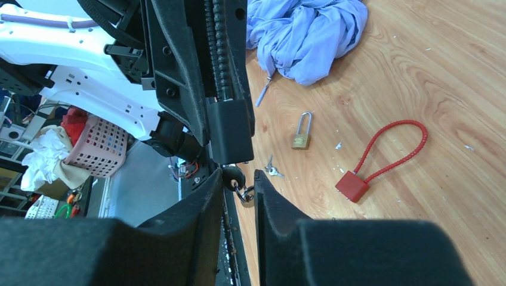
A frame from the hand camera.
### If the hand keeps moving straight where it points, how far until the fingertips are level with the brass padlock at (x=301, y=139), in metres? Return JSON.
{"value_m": 0.212}

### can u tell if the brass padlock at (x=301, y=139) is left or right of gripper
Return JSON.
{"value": "right"}

